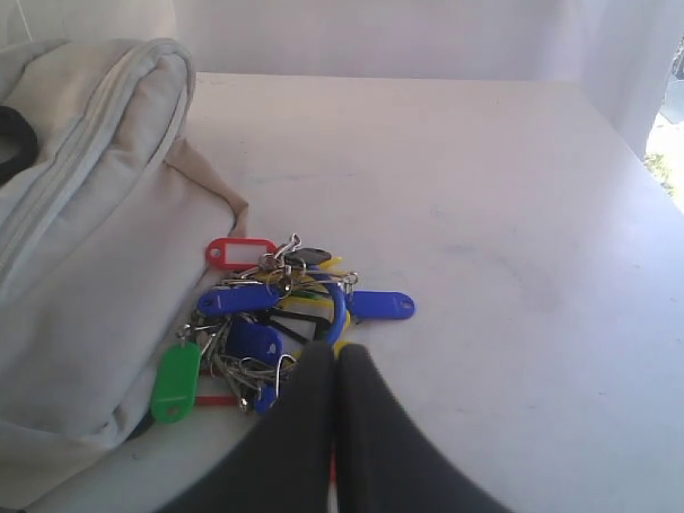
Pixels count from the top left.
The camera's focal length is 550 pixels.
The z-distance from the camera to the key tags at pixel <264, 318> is 0.34 metres.
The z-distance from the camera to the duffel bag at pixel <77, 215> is 0.22 metres.
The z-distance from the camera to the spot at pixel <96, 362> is 0.26 metres.
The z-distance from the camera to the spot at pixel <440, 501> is 0.07 metres.
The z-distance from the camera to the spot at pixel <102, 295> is 0.27 metres.
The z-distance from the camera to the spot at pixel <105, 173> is 0.23 metres.
